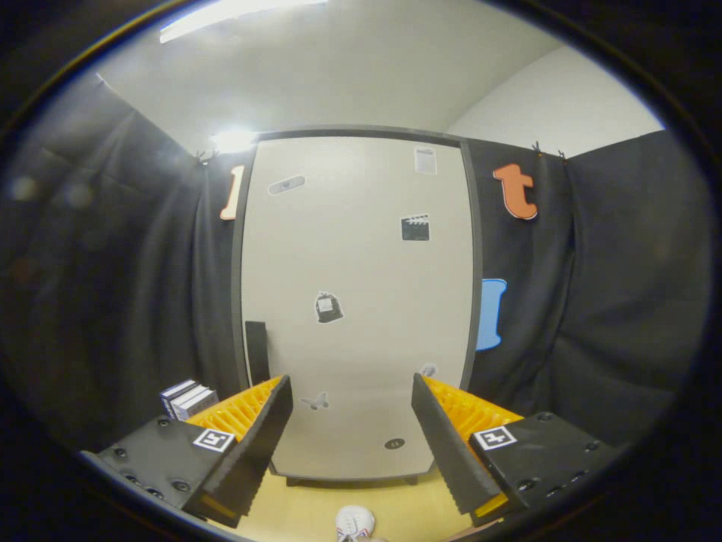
**distance from camera to the surface at (421, 356) in inches?**
approx. 12.4 inches

**I'm trying to tell which is farther from the camera, the surface at (229, 347) or the surface at (444, 315).**
the surface at (229, 347)

**Identify whichever of the surface at (288, 229) and the surface at (435, 108) lies farther from the camera.**
the surface at (435, 108)

**Depth estimate for the surface at (463, 248), please. Measure in inches.**
approx. 12.8 inches

**Does the surface at (378, 252) fall at a range of less than 28 inches from the camera?**
yep

